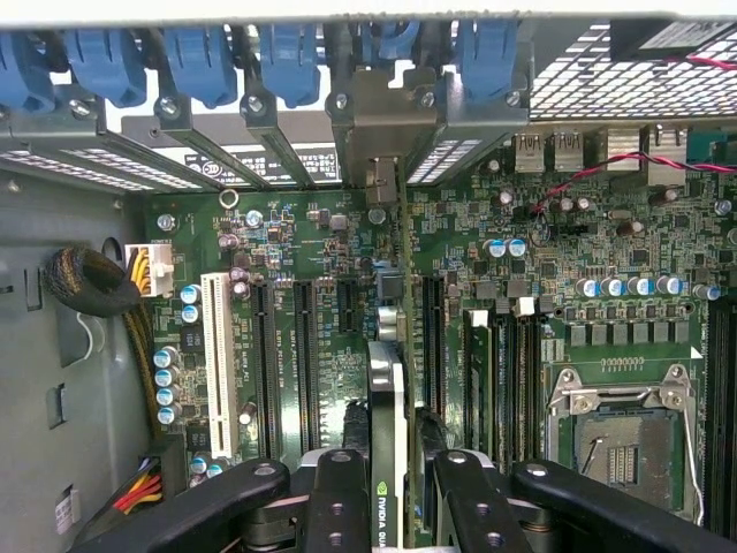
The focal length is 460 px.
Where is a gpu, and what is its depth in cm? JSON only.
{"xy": [388, 438], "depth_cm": 14.9}
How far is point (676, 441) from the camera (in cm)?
22.8
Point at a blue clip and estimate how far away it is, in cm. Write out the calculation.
Location: (289, 59)
Opposite edges: (260, 67), (317, 63)
Apparent size = sqrt((317 - 260)**2 + (67 - 63)**2) = 57 px
True size ~ 1.2 cm
Distance = focal length * true size / apparent size = 460 * 1.2 / 57 = 9.7 cm
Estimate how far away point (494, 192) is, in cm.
21.7
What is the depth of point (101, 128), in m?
0.107
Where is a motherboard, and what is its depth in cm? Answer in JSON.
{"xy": [553, 265], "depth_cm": 22.1}
